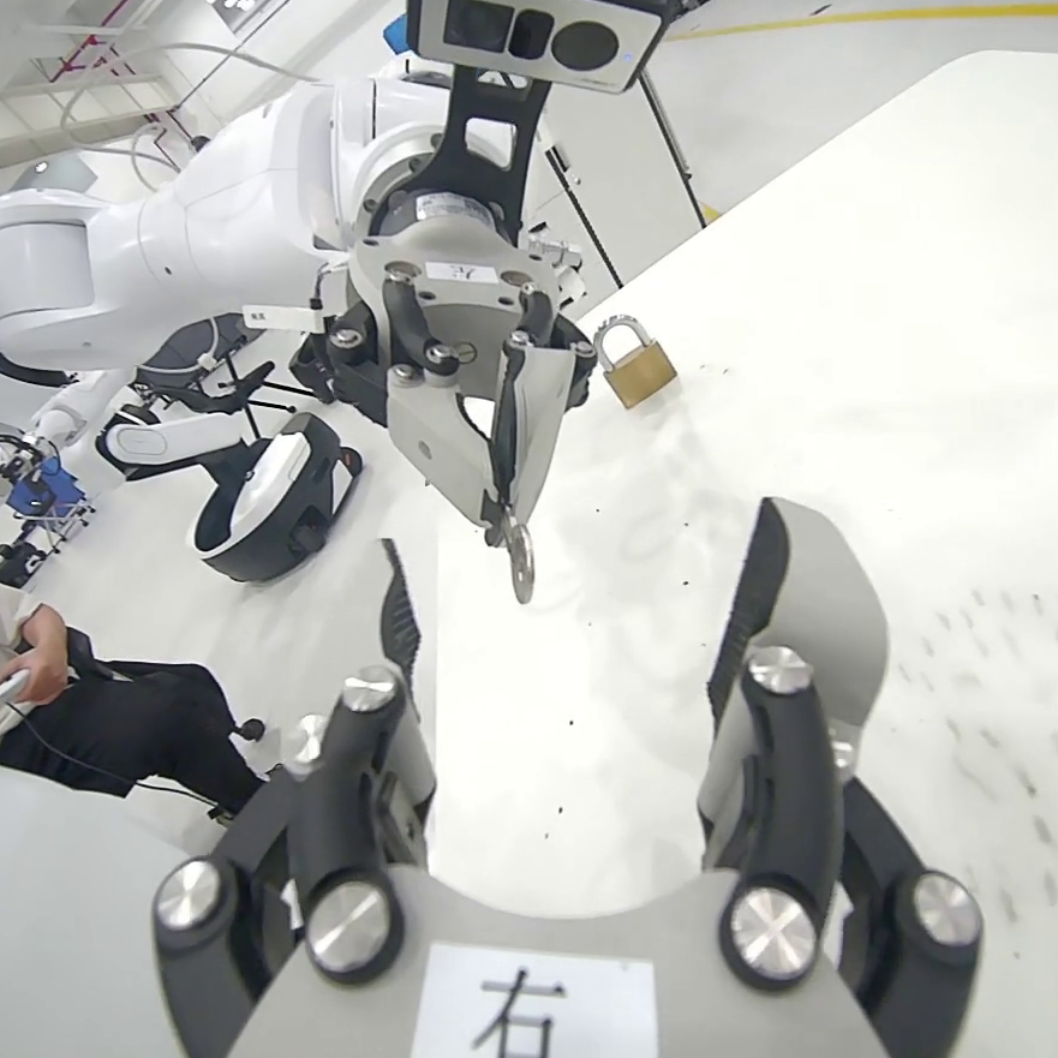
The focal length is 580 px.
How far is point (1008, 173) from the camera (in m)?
0.341
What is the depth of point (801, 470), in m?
0.297
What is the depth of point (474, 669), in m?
0.351
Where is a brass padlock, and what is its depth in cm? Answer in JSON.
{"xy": [645, 370], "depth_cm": 41.1}
